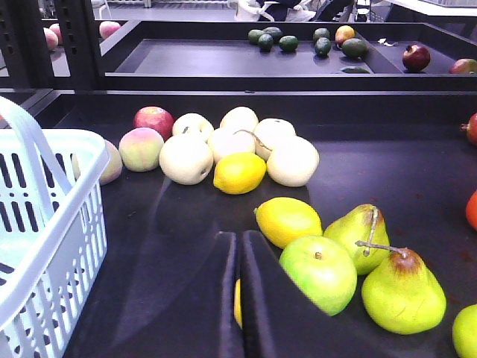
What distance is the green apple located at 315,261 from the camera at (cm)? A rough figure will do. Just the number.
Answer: 37
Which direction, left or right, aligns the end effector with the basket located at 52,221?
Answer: left
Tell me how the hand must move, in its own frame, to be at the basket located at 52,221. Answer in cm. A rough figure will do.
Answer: left: 14, down: 7 and forward: 15
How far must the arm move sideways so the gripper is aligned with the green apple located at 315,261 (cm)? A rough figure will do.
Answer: right: 8
